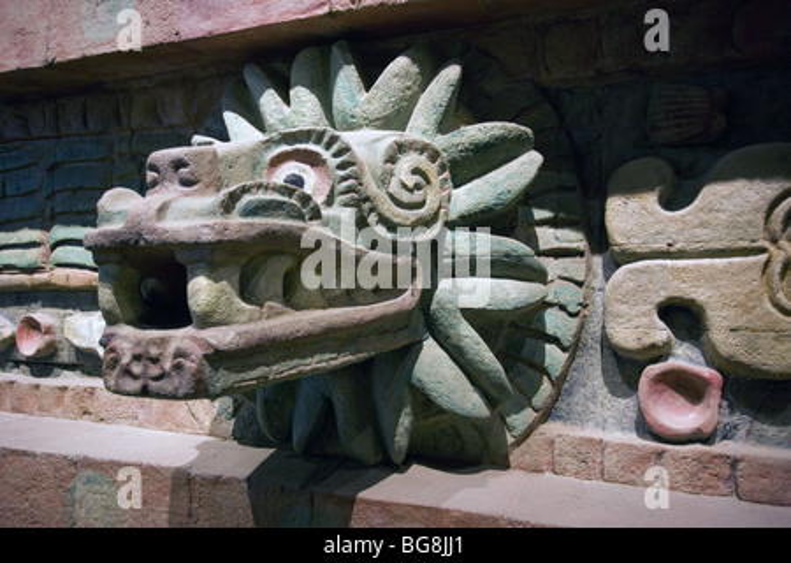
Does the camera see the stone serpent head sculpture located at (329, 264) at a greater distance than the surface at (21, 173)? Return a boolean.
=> False
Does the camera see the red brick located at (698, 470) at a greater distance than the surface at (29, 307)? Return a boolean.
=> False
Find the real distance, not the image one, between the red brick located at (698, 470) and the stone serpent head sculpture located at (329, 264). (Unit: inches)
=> About 45.7 in.
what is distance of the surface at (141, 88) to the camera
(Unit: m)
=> About 2.719 m from the camera.
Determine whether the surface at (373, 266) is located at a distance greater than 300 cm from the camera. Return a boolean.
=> False
